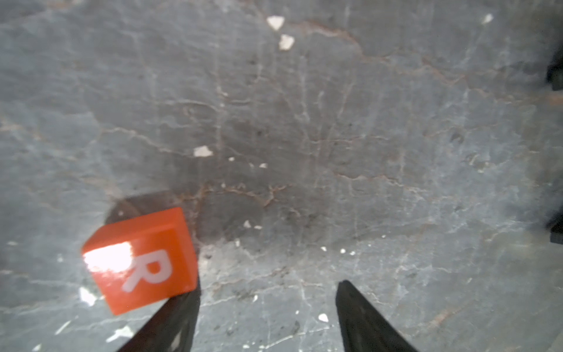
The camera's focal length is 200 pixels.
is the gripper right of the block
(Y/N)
Y
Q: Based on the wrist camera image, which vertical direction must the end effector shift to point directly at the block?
up
